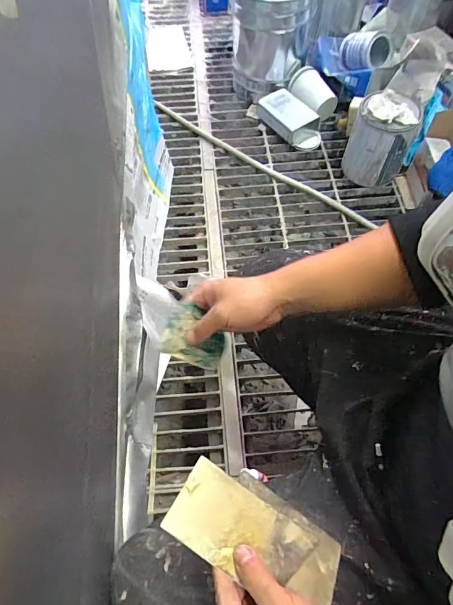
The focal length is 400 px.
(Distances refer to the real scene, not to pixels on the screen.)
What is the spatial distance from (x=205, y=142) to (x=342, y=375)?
93.7 centimetres

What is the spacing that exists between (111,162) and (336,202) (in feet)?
2.22

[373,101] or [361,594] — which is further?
[373,101]

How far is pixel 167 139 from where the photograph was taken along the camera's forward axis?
49.27 inches

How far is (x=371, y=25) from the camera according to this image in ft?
4.00

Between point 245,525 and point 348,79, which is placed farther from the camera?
point 348,79

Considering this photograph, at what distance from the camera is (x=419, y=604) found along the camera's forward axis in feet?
1.27

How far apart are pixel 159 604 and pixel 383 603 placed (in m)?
0.23

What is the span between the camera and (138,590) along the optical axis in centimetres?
42.8

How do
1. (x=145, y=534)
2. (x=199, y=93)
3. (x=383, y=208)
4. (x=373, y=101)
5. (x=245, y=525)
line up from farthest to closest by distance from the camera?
(x=199, y=93) → (x=383, y=208) → (x=373, y=101) → (x=145, y=534) → (x=245, y=525)

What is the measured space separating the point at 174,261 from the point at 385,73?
0.79m

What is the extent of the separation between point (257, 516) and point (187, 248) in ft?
2.58

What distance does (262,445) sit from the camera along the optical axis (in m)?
1.01

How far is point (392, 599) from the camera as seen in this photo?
396 mm

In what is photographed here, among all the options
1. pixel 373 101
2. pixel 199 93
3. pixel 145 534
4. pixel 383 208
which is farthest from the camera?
pixel 199 93

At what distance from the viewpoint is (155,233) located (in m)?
1.03

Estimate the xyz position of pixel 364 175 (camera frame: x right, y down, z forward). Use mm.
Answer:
(388, -356, 1123)

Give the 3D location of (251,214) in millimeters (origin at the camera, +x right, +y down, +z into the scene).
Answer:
(71, -249, 1136)

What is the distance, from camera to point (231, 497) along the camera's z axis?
0.40 meters

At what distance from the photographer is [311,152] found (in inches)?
48.22

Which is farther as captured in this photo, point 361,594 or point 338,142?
point 338,142

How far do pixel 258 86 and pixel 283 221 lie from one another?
0.49 metres

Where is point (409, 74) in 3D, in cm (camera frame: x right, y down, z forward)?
(51.6, -64.1, 112.1)
